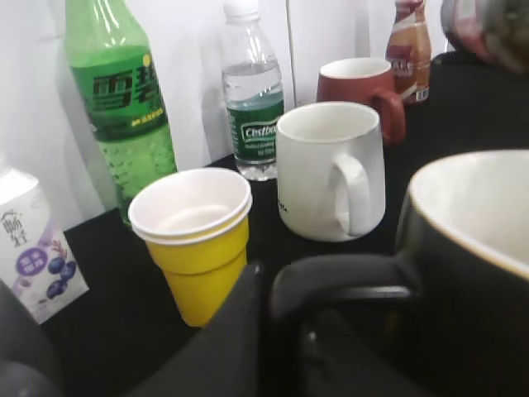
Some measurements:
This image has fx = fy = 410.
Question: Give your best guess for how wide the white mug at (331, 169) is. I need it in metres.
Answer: 0.077 metres

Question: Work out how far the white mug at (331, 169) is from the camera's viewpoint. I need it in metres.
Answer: 0.274 metres

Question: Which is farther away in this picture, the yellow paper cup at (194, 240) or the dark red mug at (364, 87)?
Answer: the dark red mug

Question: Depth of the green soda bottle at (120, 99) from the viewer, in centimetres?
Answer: 27.5 centimetres

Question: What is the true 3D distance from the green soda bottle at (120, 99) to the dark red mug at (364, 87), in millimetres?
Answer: 226 millimetres

